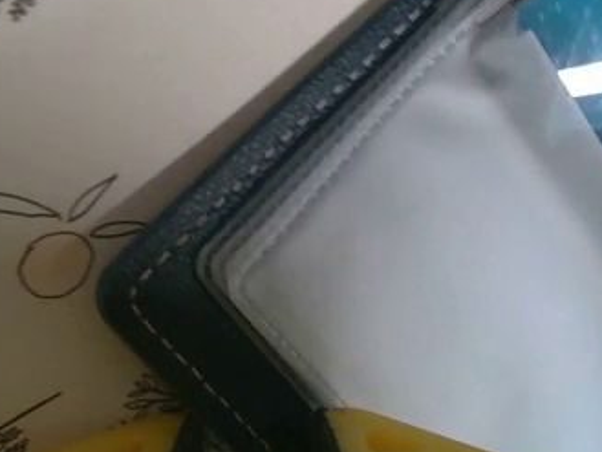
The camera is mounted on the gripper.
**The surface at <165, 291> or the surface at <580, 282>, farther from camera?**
surface at <580, 282>

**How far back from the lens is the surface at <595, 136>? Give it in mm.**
101

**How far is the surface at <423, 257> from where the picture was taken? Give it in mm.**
94

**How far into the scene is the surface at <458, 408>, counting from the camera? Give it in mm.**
104

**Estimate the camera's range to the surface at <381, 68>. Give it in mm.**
90

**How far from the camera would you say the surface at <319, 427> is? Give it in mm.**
87

